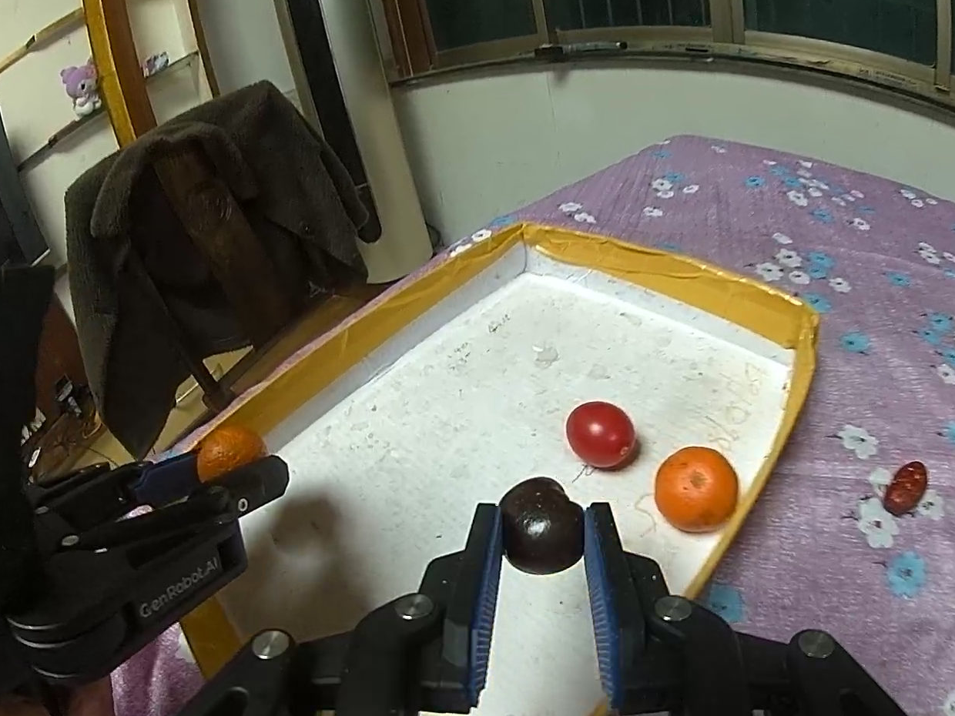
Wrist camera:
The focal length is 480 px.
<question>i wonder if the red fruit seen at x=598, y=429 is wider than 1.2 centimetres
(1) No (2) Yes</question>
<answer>(2)</answer>
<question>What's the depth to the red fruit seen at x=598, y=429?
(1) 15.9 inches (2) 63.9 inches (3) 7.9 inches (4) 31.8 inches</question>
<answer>(3)</answer>
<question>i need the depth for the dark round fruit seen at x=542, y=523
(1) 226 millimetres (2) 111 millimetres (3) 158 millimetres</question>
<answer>(2)</answer>
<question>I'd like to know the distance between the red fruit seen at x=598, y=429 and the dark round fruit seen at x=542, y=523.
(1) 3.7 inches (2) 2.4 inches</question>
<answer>(1)</answer>
